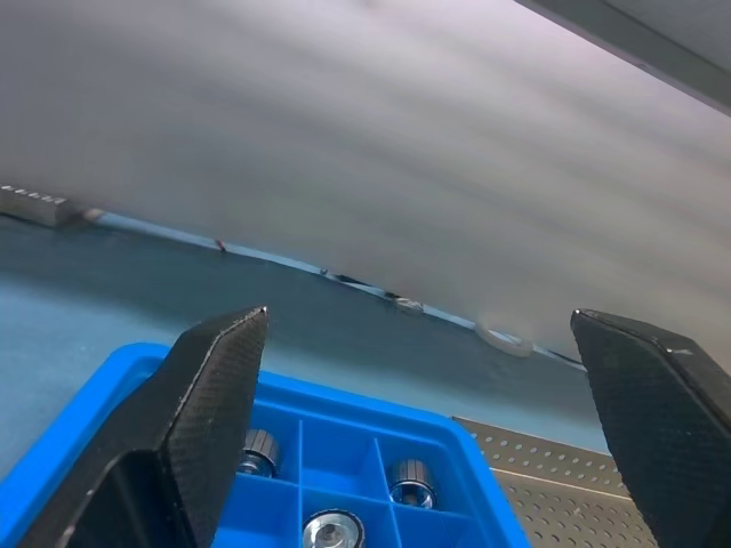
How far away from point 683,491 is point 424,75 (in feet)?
1.866

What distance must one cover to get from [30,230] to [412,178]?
0.456 m

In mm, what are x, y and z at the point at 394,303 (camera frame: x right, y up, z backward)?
(43, -40, -685)

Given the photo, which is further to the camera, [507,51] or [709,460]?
[507,51]

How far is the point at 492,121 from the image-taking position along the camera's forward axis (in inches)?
23.35

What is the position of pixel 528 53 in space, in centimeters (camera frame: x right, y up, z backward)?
(20.3, 28.1, -56.0)

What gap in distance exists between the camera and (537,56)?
1.846ft

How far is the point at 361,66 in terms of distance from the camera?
54.5 centimetres

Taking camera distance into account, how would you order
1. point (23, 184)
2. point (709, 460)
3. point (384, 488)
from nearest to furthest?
point (709, 460), point (384, 488), point (23, 184)

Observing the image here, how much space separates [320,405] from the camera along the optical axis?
0.285 meters

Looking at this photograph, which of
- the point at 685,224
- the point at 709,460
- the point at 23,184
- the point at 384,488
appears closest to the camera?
the point at 709,460

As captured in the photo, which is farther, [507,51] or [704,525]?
[507,51]

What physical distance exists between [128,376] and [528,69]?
1.857ft

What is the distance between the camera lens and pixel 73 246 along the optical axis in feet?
1.584

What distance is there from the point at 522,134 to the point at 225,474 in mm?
620

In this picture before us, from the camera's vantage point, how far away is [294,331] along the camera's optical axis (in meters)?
0.483

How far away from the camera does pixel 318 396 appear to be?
0.284 metres

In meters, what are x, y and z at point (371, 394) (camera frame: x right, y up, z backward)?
(0.005, -0.109, -0.419)

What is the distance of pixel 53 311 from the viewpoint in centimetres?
35.9

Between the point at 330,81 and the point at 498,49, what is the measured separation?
0.212 m

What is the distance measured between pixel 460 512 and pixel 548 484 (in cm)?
16.4

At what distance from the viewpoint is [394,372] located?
479 millimetres

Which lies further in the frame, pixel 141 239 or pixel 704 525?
pixel 141 239
